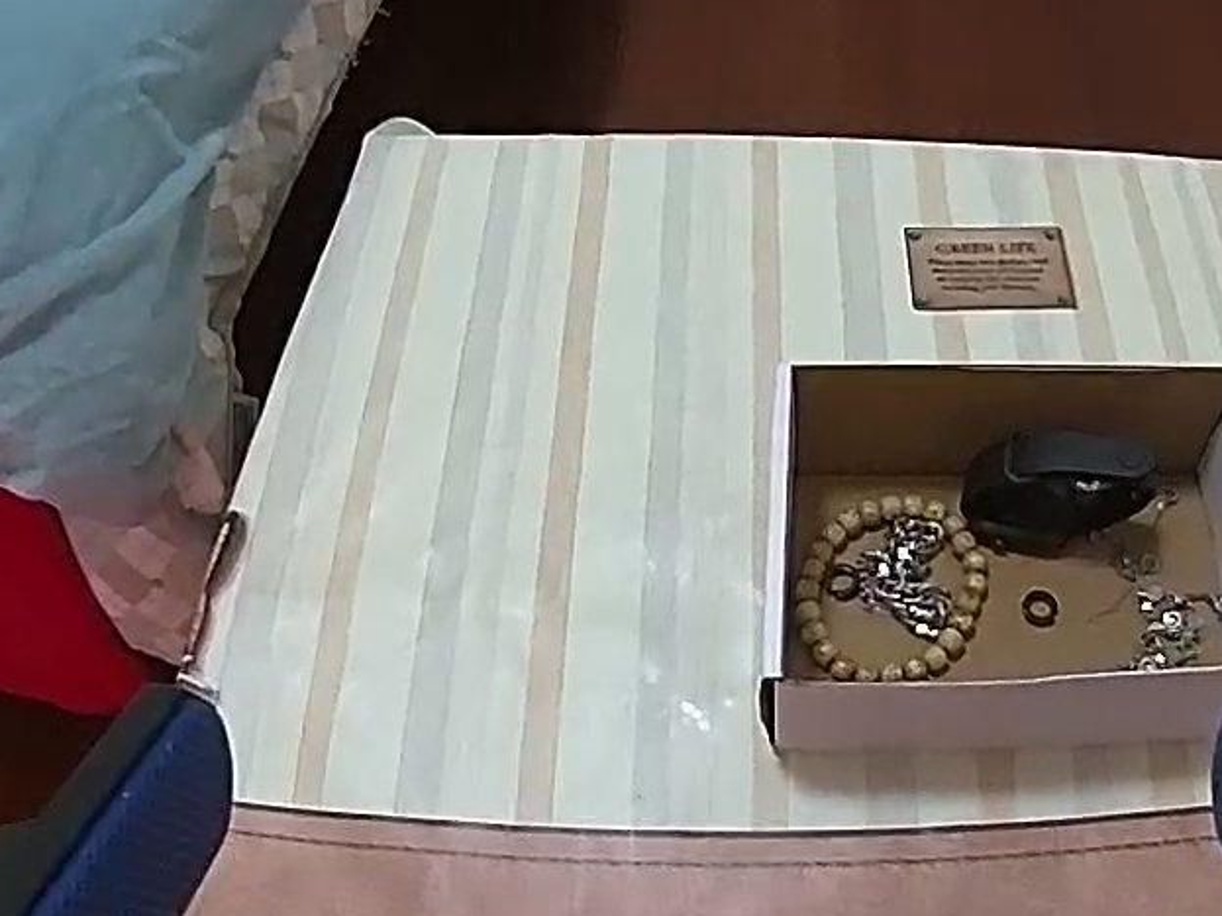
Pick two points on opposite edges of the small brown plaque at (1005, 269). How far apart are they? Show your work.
Real span: about 7.5 cm
Edge pixels: (909, 269), (1069, 269)
Span in pixels = 1069 - 909 = 160 px
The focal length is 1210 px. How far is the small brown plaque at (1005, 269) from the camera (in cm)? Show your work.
Distance from the camera = focal length * real span / span in pixels = 1210 * 7.5 / 160 = 56.7 cm
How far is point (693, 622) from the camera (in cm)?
44.2
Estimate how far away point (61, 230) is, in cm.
45.6
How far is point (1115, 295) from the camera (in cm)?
52.6
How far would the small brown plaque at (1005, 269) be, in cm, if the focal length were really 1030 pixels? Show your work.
Distance from the camera = focal length * real span / span in pixels = 1030 * 7.5 / 160 = 48.3 cm
